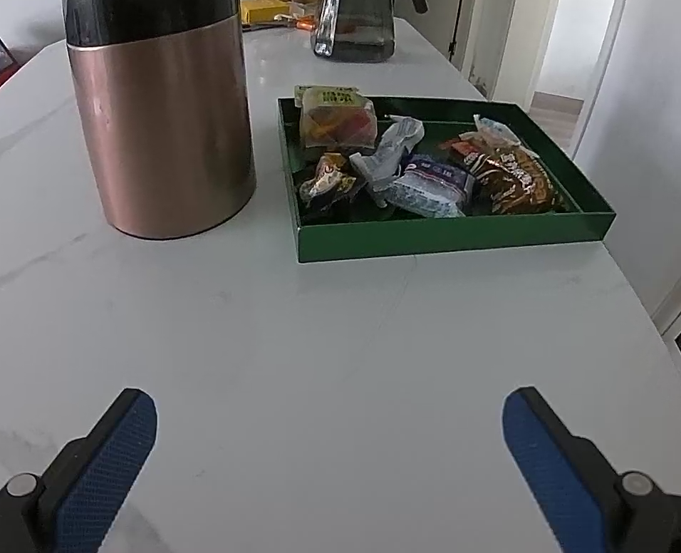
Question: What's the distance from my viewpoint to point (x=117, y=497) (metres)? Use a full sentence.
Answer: The distance between the lens and point (x=117, y=497) is 0.083 metres.

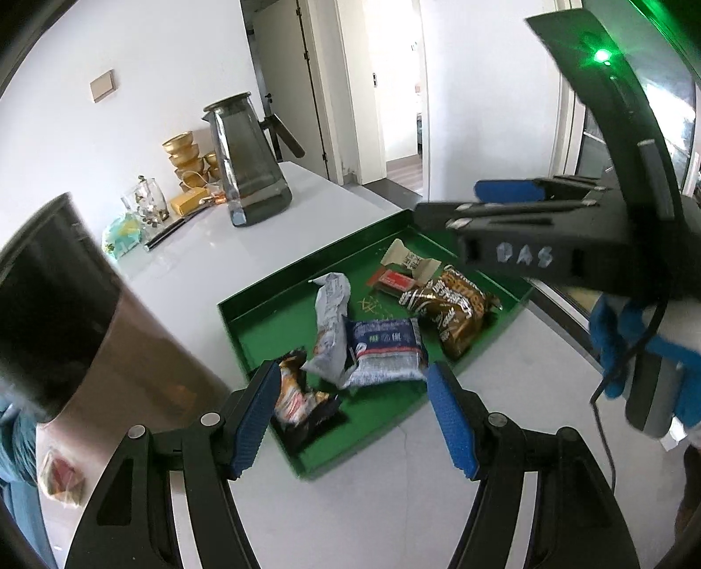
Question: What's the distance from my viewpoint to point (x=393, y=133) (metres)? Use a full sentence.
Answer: The distance between the lens and point (x=393, y=133) is 2.335 metres.

